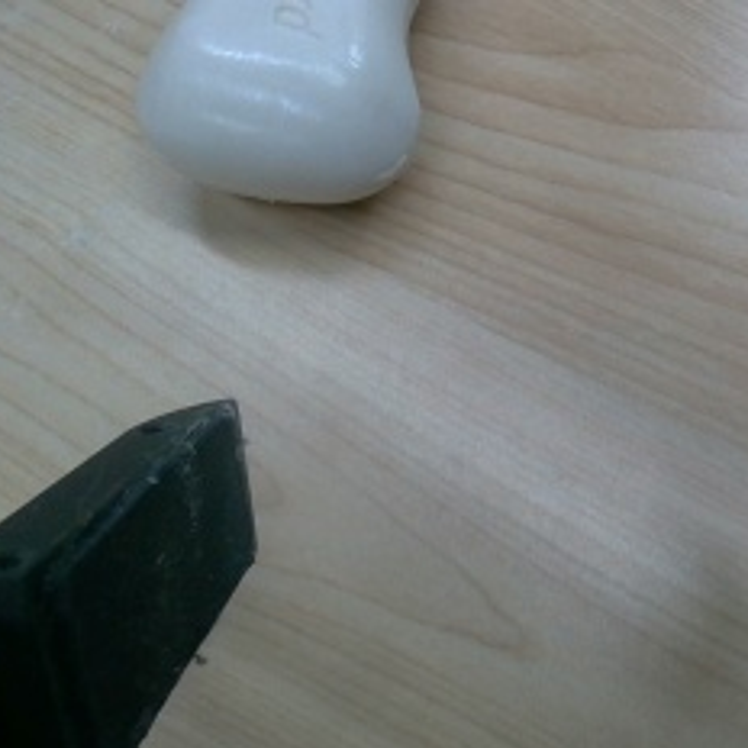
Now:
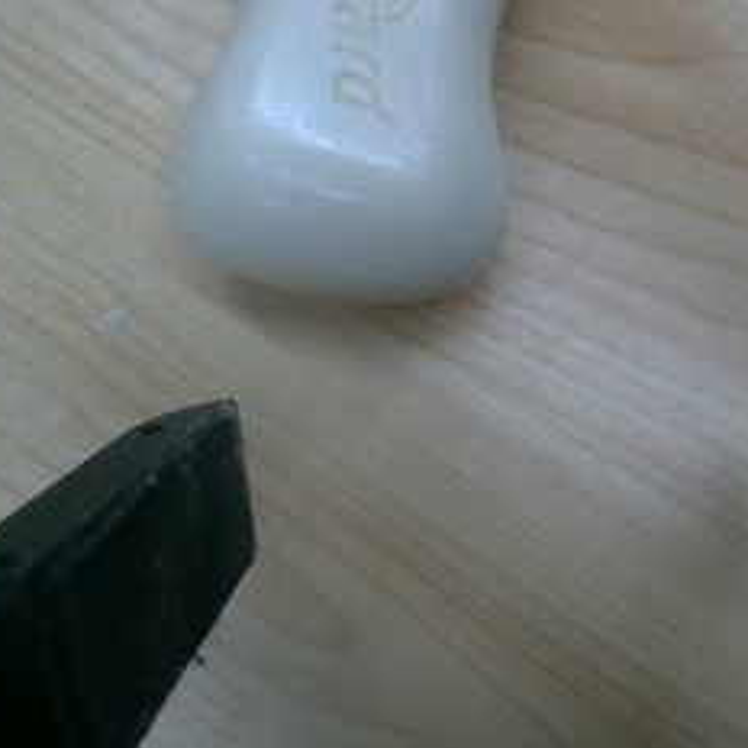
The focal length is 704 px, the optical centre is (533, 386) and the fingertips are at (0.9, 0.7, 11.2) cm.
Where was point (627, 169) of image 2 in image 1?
[527, 126]
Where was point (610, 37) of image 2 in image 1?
[508, 37]
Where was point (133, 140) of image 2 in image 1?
[107, 107]
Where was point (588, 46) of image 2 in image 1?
[490, 43]
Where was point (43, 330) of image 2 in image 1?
[14, 247]
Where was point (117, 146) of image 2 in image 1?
[91, 110]
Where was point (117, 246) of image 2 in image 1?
[87, 183]
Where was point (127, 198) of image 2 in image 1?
[97, 148]
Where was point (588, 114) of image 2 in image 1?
[492, 89]
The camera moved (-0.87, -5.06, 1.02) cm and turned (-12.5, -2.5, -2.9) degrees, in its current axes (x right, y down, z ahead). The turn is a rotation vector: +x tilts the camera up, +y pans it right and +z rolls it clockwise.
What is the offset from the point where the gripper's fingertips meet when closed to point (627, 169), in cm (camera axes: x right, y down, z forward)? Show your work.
Same point in image 1: (527, 126)
Lens distortion: small
With the camera's turn undone = (527, 126) rotated by (12.5, 2.5, 2.9) degrees = (578, -67)
Parallax in y = -67 − 169 = -236 px
Pixels from centre = -67 − 386 = -453 px
Depth = (focal length × move down − pixels from centre × move ahead) ÷ parallax = (704 × (-5.06) − (-453) × 1.02) ÷ (-236) = (-3562.24 − (-462.06)) ÷ (-236) = -3100.18 ÷ (-236) = 13.1 cm
Right of the camera = (x − centre x) × depth ÷ focal length = (627 − 533) × 13.1 ÷ 704 = 1.7 cm
Down from the camera = (y − centre y) × depth ÷ focal length = (169 − 386) × 13.1 ÷ 704 = -4.0 cm
Offset = (right, down, depth) − fingertips = (1.7, -4.0, 13.1) − (0.9, 0.7, 11.2) = (0.8, -4.7, 1.9) cm
Between the fingers? no
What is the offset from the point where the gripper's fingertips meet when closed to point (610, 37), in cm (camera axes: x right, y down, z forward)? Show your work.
Same point in image 1: (508, 37)
Lens distortion: small
With the camera's turn undone = (508, 37) rotated by (12.5, 2.5, 2.9) degrees = (562, -182)
Parallax in y = -182 − 37 = -219 px
Pixels from centre = -182 − 386 = -568 px
Depth = (focal length × move down − pixels from centre × move ahead) ÷ parallax = (704 × (-5.06) − (-568) × 1.02) ÷ (-219) = (-3562.24 − (-579.36)) ÷ (-219) = -2982.88 ÷ (-219) = 13.6 cm
Right of the camera = (x − centre x) × depth ÷ focal length = (610 − 533) × 13.6 ÷ 704 = 1.5 cm
Down from the camera = (y − centre y) × depth ÷ focal length = (37 − 386) × 13.6 ÷ 704 = -6.7 cm
Offset = (right, down, depth) − fingertips = (1.5, -6.7, 13.6) − (0.9, 0.7, 11.2) = (0.6, -7.4, 2.4) cm
Between the fingers? no
